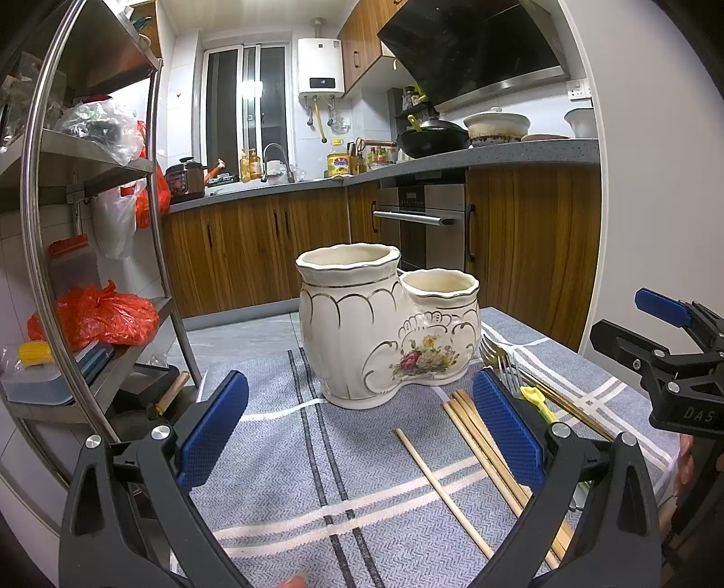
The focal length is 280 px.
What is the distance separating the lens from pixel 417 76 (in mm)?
1175

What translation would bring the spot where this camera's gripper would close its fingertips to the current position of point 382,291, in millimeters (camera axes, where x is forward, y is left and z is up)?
(72, -18, 39)

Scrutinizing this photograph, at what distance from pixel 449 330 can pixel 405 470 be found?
0.395 feet

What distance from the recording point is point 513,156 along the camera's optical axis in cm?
44.0

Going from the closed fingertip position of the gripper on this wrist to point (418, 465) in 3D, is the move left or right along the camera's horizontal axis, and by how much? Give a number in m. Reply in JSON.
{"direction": "right", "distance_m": 0.043}

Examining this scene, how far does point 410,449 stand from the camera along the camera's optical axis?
184 mm

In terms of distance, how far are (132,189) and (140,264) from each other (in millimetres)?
572

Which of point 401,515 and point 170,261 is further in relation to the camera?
point 170,261

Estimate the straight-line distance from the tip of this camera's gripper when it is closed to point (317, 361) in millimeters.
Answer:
98

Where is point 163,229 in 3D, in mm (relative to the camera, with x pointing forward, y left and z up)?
(1284, 1117, 385)

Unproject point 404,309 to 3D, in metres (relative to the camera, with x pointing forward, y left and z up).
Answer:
(0.220, -0.037, -0.010)

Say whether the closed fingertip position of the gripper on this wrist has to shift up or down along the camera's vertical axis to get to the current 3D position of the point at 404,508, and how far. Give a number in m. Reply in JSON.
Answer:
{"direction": "down", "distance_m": 0.101}

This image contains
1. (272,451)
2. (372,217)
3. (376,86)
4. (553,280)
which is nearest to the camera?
(272,451)

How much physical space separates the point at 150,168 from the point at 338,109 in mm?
1745

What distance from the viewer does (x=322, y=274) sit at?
0.19m

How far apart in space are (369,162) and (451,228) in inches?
52.18

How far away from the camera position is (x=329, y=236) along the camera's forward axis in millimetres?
1646

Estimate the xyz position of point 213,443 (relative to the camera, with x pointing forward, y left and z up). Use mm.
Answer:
(75, 48, -49)

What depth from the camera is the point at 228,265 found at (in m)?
1.49

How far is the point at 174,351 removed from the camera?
4.292 ft

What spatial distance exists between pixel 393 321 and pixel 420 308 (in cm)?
3.5

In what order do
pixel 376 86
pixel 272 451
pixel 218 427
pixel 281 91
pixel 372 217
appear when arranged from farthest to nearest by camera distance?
pixel 281 91 > pixel 376 86 > pixel 372 217 > pixel 272 451 > pixel 218 427

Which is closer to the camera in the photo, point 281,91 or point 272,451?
point 272,451

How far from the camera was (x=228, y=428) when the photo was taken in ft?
0.28

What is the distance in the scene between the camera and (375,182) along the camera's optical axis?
1181 millimetres

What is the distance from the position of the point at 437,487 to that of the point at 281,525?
10.6cm

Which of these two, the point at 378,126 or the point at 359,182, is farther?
the point at 378,126
